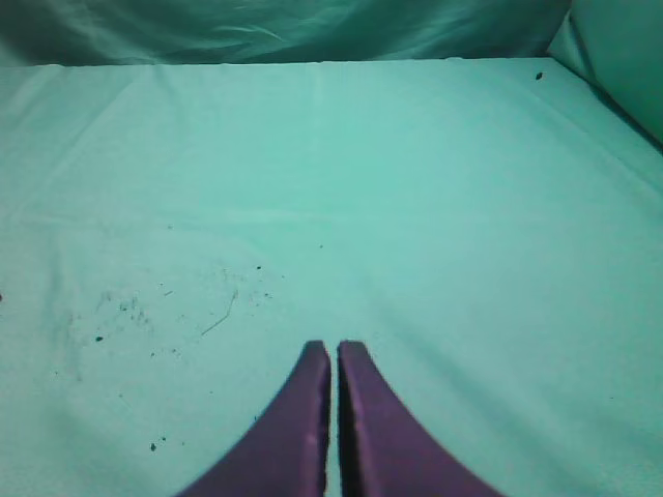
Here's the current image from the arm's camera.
Operator: What's the depth of the point at <25, 422> in this frame (millimeters)?
Robot: ~246 mm
Operator: Which of the point at <151, 71> or the point at <105, 264> is the shorter distance from the camera?
Robot: the point at <105, 264>
Operator: Range to the point at <246, 348> (millimeters)?
Robot: ~281 mm
Operator: So which is further, the point at <186, 276> or the point at <2, 54>?
Robot: the point at <2, 54>
Operator: Not the pixel distance, the real one: how far is the point at <2, 54> from the point at <246, 348> (millimeters)?
Robot: ~639 mm
Operator: please estimate depth for the point at <356, 439>
Report lengths in millimeters.
Robot: ~77 mm
Operator: How far is the point at <151, 71> from the point at <356, 439> (millimeters)?
Robot: ~652 mm
